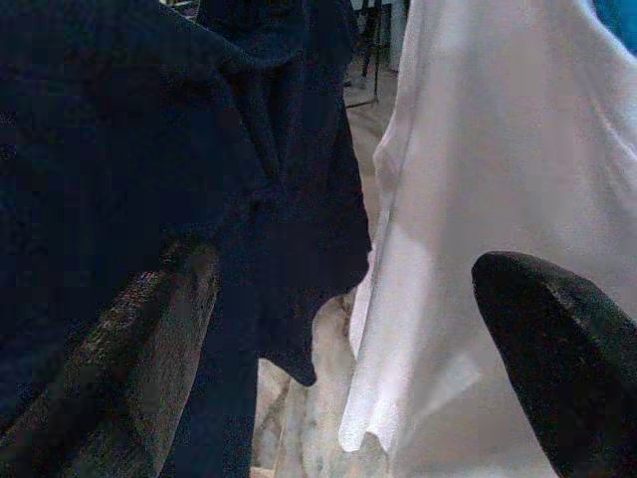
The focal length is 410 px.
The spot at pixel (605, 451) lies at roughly 6.2 cm from the camera.
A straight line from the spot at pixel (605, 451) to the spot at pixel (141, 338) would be 7.3 cm long.
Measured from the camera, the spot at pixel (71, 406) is 5.2 cm away.
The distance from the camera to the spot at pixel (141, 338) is 6.2 cm.
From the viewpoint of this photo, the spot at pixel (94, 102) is 9.6 cm away.
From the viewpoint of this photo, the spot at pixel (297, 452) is 74.8 cm away.
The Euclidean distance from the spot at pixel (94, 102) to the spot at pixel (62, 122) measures 0.9 cm.
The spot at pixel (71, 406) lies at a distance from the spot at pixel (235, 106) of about 11.4 cm.
